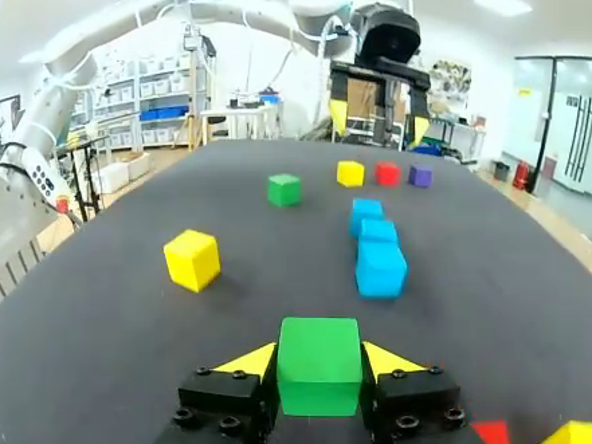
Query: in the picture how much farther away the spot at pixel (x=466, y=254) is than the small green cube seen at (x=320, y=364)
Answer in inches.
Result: 6.9
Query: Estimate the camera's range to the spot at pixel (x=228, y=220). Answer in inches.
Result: 12.1
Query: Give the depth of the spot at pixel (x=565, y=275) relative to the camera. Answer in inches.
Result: 8.7
